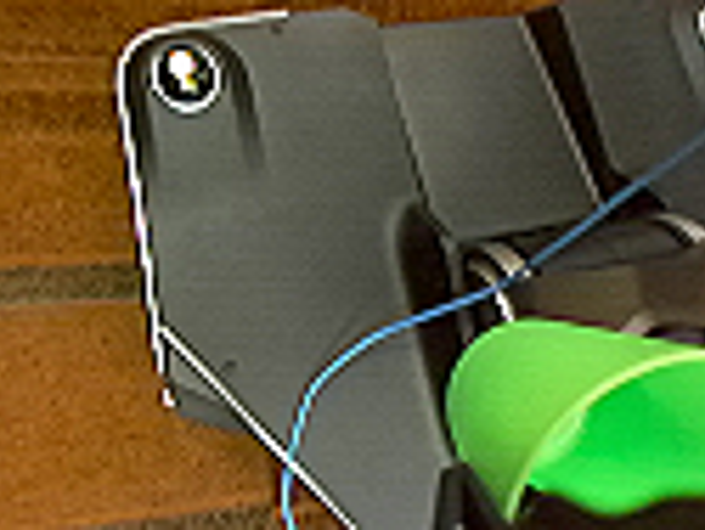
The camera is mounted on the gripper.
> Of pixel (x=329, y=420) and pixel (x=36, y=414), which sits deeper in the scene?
pixel (x=36, y=414)
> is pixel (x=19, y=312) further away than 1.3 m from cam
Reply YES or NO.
NO
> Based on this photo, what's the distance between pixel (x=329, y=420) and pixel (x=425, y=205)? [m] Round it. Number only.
0.19
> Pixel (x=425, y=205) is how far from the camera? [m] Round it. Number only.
0.43
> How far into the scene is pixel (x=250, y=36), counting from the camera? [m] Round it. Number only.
0.45
